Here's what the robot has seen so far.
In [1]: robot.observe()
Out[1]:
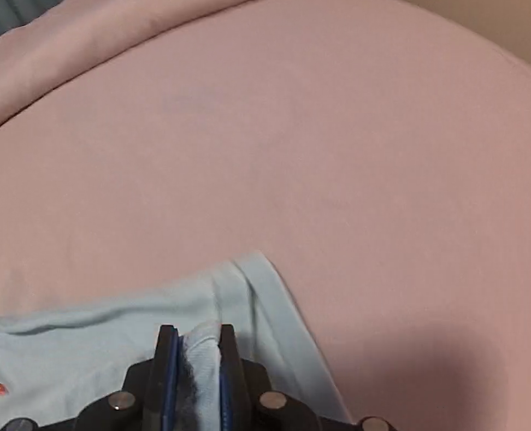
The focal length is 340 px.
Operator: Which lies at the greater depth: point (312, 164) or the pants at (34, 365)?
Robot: point (312, 164)
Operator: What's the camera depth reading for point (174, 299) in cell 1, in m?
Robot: 0.166
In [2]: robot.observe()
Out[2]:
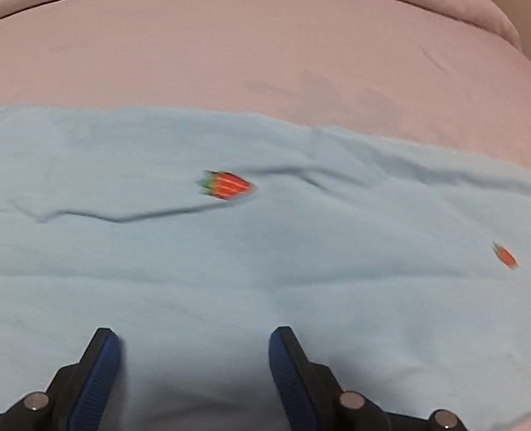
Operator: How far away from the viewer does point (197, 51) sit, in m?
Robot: 0.265
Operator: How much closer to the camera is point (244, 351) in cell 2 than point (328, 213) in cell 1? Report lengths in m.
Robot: 0.077
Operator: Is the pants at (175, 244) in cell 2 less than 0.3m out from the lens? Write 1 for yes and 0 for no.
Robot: 1
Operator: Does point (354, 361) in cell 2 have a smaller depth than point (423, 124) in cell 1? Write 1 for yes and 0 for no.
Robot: 1
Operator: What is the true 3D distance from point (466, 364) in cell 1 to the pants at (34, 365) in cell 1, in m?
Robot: 0.228
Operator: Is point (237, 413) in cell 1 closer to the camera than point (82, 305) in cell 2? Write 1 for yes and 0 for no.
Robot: 1
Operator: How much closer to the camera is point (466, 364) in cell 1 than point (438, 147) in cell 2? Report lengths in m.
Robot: 0.088
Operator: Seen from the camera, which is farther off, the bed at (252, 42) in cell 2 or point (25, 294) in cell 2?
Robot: bed at (252, 42) in cell 2
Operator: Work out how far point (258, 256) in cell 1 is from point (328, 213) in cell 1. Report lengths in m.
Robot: 0.048
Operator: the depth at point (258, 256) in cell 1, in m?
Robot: 0.175
